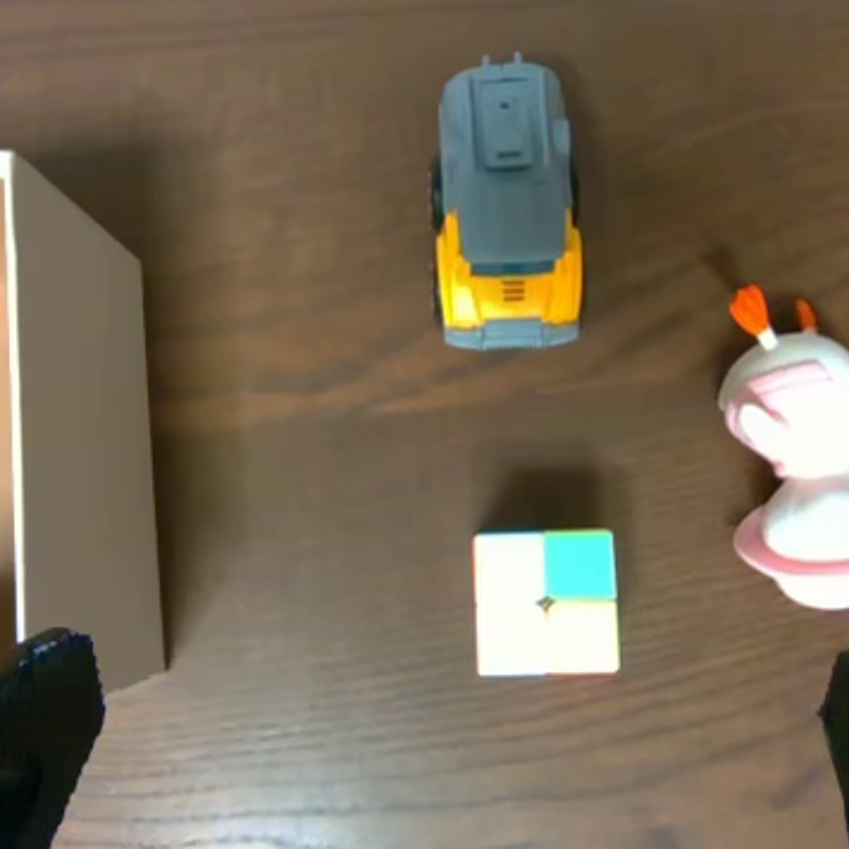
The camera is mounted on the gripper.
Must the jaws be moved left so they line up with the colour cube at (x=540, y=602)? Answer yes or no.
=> no
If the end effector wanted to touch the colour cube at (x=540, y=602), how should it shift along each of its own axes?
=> 29 mm right / 103 mm down / 151 mm forward
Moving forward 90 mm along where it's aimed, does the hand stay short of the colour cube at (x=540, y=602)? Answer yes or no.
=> yes
